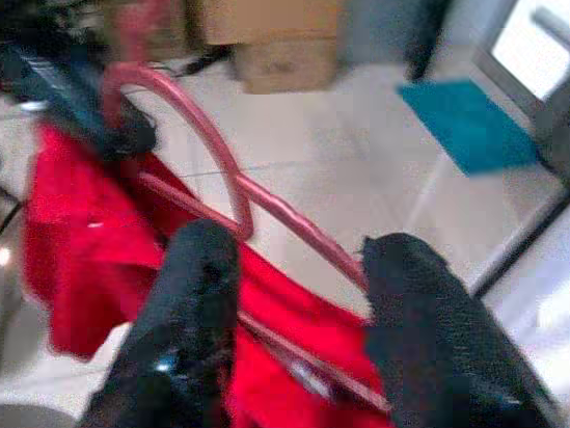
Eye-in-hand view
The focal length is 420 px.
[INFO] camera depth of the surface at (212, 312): 2.7in
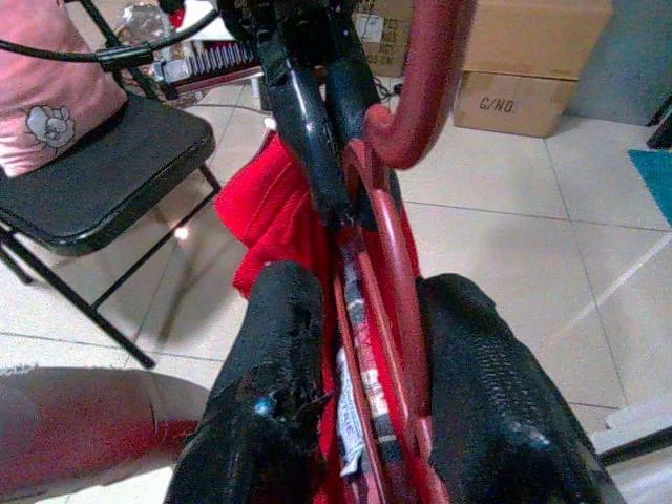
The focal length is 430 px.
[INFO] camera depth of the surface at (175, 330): 38.3in
